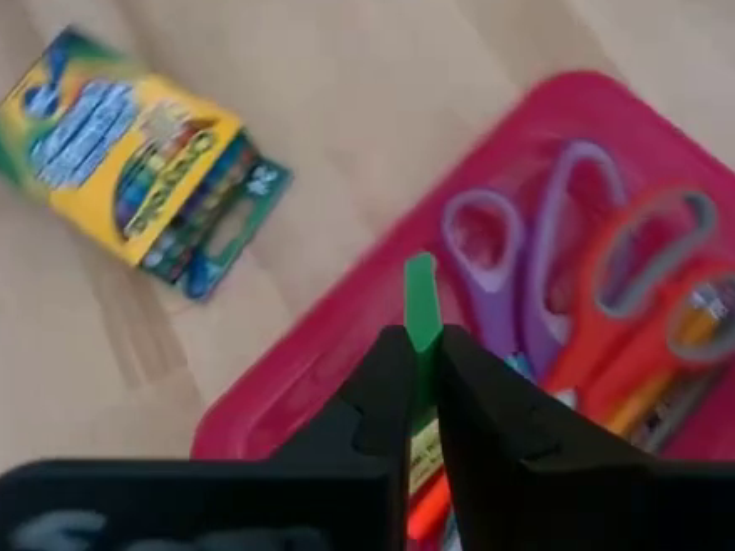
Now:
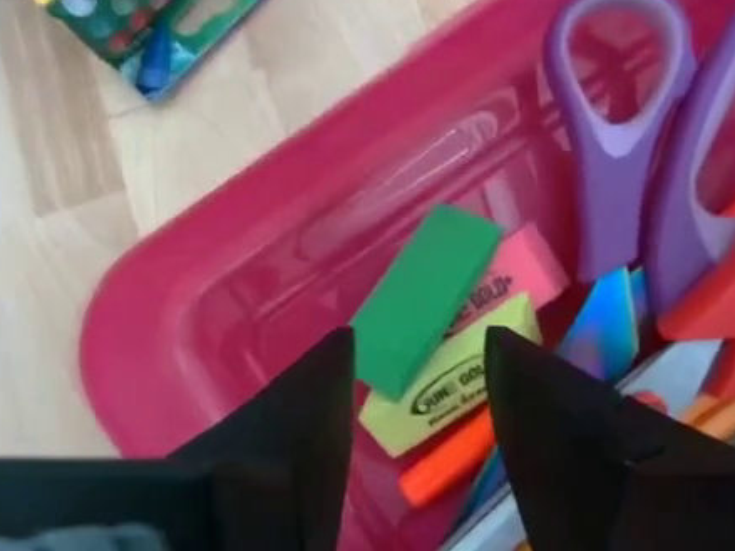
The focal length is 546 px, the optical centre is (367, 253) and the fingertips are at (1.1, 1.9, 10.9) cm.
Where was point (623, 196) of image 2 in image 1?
[501, 318]
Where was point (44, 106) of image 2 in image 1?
[126, 317]
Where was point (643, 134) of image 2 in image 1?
[505, 277]
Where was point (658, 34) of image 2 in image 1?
[501, 214]
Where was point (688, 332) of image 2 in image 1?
[554, 387]
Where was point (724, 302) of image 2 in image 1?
[567, 368]
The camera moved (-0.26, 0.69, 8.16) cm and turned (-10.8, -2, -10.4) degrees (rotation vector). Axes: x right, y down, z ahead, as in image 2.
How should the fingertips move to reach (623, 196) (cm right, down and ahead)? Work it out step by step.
In image 1: (501, 318)
Lens distortion: small
Without the rotation = (501, 318) rotated by (10.8, 2, 10.4) degrees = (515, 240)
Parallax in x = 515 - 623 = -108 px
Pixels from centre = 515 - 367 = 148 px
Depth = (focal length · move right - pixels from centre · move ahead) / parallax = (546 · (-0.26) - 148 · 8.16) / (-108) = (-141.96 - 1207.68) / (-108) = -1349.64 / (-108) = 12.5 cm
Right of the camera = (x - centre x) · depth / focal length = (623 - 367) · 12.5 / 546 = 5.9 cm
Down from the camera = (y - centre y) · depth / focal length = (196 - 253) · 12.5 / 546 = -1.3 cm
Offset = (right, down, depth) - fingertips = (5.9, -1.3, 12.5) - (1.1, 1.9, 10.9) = (4.8, -3.2, 1.6) cm
Between the fingers? no
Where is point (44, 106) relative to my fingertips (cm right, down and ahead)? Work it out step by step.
In image 1: (126, 317)
Lens distortion: small
Without the rotation = (126, 317) rotated by (10.8, 2, 10.4) degrees = (149, 172)
Parallax in x = 149 - 44 = 105 px
Pixels from centre = 149 - 367 = -218 px
Depth = (focal length · move right - pixels from centre · move ahead) / parallax = (546 · (-0.26) - (-218) · 8.16) / 105 = (-141.96 - (-1778.88)) / 105 = 1636.92 / 105 = 15.6 cm
Right of the camera = (x - centre x) · depth / focal length = (44 - 367) · 15.6 / 546 = -9.2 cm
Down from the camera = (y - centre y) · depth / focal length = (106 - 253) · 15.6 / 546 = -4.2 cm
Offset = (right, down, depth) - fingertips = (-9.2, -4.2, 15.6) - (1.1, 1.9, 10.9) = (-10.3, -6.1, 4.7) cm
Between the fingers? no
